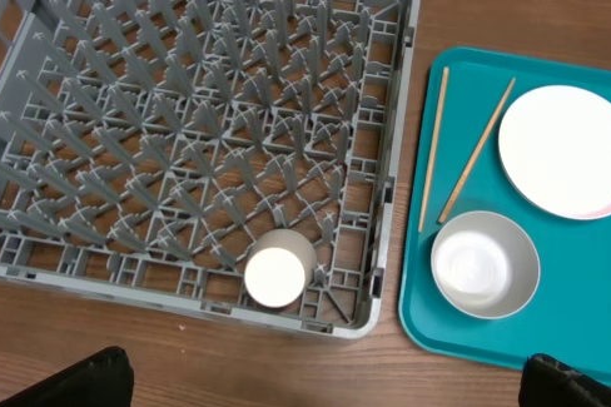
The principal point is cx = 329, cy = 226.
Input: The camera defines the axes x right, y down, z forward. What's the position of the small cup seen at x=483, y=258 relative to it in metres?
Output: (0.187, 0.038, 0.487)
